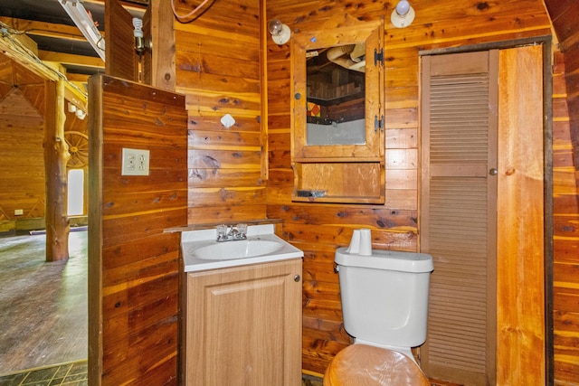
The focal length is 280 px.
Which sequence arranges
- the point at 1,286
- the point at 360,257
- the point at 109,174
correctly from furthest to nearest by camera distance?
the point at 1,286
the point at 360,257
the point at 109,174

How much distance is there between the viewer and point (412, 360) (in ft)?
3.42

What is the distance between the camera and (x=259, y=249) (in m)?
1.47

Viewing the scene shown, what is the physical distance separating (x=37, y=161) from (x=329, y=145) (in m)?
6.56

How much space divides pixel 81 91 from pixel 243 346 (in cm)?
550

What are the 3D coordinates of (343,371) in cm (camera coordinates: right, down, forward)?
(19, 62, 96)

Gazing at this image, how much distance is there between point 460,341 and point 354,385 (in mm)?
749

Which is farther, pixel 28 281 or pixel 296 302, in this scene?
pixel 28 281

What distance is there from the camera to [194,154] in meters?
1.48

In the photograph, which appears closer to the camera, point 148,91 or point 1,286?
point 148,91

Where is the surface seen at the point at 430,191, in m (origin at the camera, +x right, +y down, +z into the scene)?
(0.69, -0.01, 1.36)

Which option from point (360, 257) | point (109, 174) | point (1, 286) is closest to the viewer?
point (109, 174)

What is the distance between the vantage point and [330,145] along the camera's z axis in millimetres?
1448

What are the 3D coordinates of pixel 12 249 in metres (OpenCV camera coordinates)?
(-4.26, 0.87, 4.27)

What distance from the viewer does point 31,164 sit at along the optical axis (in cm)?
541

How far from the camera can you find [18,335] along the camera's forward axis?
197cm

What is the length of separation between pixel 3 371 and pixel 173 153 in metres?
1.62

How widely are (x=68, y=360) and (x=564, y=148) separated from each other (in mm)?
2855

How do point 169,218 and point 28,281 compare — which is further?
point 28,281

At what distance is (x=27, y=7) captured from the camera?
261cm

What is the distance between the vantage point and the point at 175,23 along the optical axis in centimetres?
143

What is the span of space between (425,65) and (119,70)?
4.84 feet

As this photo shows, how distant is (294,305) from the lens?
49.0 inches
